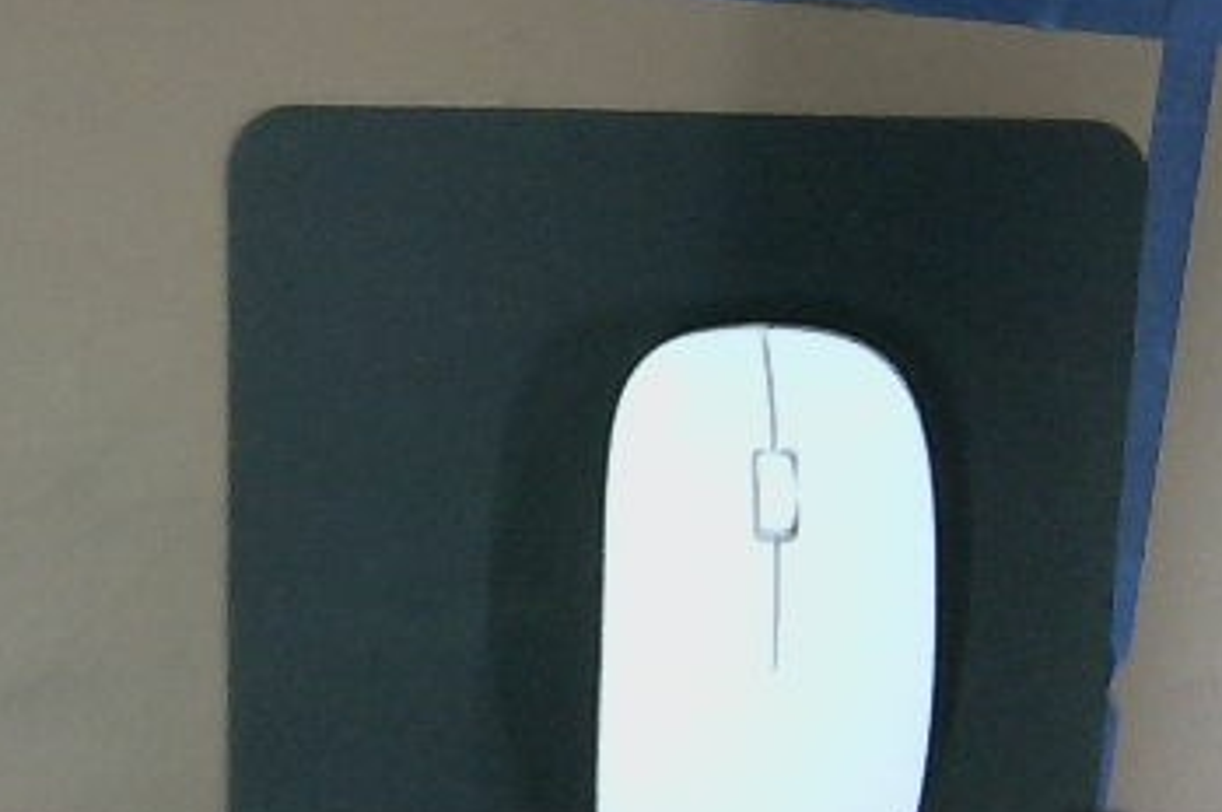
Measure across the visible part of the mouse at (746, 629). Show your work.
True size ≈ 6.0 cm
Edge pixels: (600, 625), (932, 636)
Size in pixels = sqrt((932 - 600)^2 + (636 - 625)^2) = 332 px
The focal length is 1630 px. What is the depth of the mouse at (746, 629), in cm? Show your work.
Distance from the camera = focal length * true size / size in pixels = 1630 * 6.0 / 332 = 29.5 cm
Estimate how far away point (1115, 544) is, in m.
0.332
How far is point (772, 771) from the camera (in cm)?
29.5
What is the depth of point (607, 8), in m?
0.312
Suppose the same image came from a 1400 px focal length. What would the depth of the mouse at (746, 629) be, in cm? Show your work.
Distance from the camera = focal length * true size / size in pixels = 1400 * 6.0 / 332 = 25.3 cm
